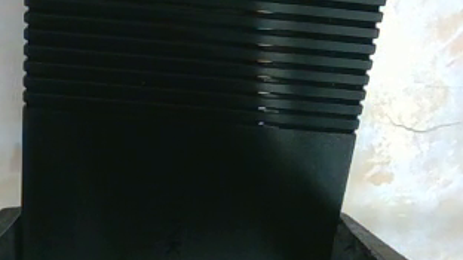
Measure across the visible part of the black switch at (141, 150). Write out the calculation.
True size ~ 6.4 cm
Edges: (22, 137), (348, 173)
Apparent size = sqrt((348 - 22)**2 + (173 - 137)**2) = 328 px
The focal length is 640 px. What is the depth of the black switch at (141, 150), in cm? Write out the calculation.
Distance = focal length * true size / apparent size = 640 * 6.4 / 328 = 12.5 cm
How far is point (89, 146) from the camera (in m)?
0.124
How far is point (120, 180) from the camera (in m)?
0.126
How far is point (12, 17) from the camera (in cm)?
15.3
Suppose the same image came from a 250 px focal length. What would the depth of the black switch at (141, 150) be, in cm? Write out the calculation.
Distance = focal length * true size / apparent size = 250 * 6.4 / 328 = 4.9 cm
